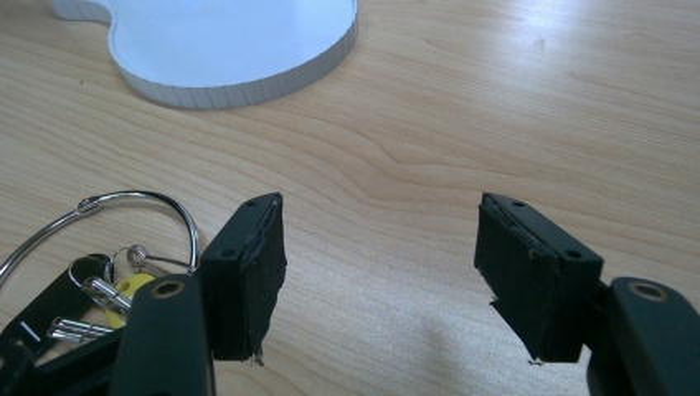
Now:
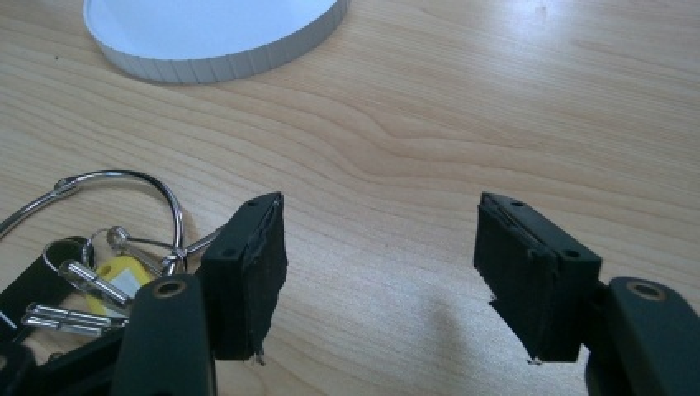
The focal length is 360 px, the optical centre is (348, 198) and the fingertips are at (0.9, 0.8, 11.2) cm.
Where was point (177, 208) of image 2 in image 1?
[193, 229]
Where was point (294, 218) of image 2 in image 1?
[303, 240]
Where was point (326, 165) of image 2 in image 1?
[334, 190]
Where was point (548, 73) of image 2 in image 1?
[546, 104]
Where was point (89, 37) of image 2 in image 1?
[113, 63]
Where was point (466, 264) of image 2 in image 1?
[467, 287]
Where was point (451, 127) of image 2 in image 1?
[453, 155]
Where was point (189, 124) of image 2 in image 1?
[204, 148]
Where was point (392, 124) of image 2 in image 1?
[397, 151]
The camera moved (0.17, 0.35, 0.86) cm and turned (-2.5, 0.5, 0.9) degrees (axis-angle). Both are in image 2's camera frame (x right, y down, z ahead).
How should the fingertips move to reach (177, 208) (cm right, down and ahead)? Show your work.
In image 1: (193, 229)
Lens distortion: small
Corrected for the turn = (193, 229) rotated by (2.5, -0.5, -0.9) degrees = (190, 216)
Shift in x = 190 - 177 = 13 px
Pixels from centre = 190 - 348 = -158 px
Depth = (focal length · move right - pixels from centre · move ahead) / shift = (360 · 0.17 - (-158) · 0.86) / 13 = (61.2 - (-135.88)) / 13 = 197.08 / 13 = 15.2 cm
Right of the camera = (x - centre x) · depth / focal length = (177 - 348) · 15.2 / 360 = -7.2 cm
Down from the camera = (y - centre y) · depth / focal length = (208 - 198) · 15.2 / 360 = 0.4 cm
Offset = (right, down, depth) - fingertips = (-7.2, 0.4, 15.2) - (0.9, 0.8, 11.2) = (-8.1, -0.4, 4.0) cm
Would the fingertips close on that exact spot? no
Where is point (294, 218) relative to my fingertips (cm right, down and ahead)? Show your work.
In image 1: (303, 240)
Lens distortion: small
Corrected for the turn = (303, 240) rotated by (2.5, -0.5, -0.9) degrees = (301, 225)
Shift in x = 301 - 294 = 7 px, too small to triangulate
Depth by eye ≈ 14.9 cm
Right of the camera = (x - centre x) · depth / focal length = (294 - 348) · 14.9 / 360 = -2.2 cm
Down from the camera = (y - centre y) · depth / focal length = (218 - 198) · 14.9 / 360 = 0.8 cm
Offset = (right, down, depth) - fingertips = (-2.2, 0.8, 14.9) - (0.9, 0.8, 11.2) = (-3.1, 0.0, 3.7) cm
Would the fingertips close on that exact spot? no
